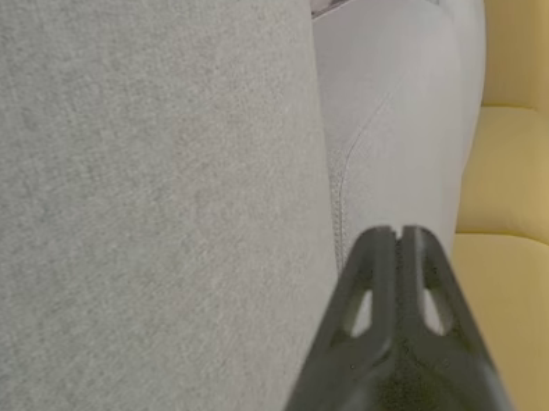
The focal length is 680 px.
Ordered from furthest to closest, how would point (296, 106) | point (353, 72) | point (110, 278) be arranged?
point (353, 72), point (296, 106), point (110, 278)

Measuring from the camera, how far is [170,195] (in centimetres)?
23.7

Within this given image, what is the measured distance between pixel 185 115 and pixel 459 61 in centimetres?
136.4

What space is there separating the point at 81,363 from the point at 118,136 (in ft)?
0.214

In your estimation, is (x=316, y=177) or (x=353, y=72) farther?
(x=353, y=72)

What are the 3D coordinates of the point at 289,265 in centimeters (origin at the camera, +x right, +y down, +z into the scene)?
(0.9, 3.1, 35.0)

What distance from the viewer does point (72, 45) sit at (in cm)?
19.2

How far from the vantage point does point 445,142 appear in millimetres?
1174

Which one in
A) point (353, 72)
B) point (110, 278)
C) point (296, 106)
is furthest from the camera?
point (353, 72)

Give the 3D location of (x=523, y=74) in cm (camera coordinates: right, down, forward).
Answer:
(101.3, -54.1, 264.7)

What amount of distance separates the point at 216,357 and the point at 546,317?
122.5cm

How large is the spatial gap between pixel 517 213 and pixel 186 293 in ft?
5.456

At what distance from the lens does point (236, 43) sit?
29.1 centimetres

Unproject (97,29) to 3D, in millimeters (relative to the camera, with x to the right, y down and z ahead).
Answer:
(-49, -50, 201)

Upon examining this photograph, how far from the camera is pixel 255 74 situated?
0.308 m

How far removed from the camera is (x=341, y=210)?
0.626 meters

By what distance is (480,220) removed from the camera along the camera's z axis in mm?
1759

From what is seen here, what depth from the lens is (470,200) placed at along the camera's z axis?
184.2 centimetres

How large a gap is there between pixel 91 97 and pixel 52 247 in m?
0.043

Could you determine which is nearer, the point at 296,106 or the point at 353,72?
the point at 296,106

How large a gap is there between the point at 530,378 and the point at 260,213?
3.337 ft

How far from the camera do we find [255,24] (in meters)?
0.311
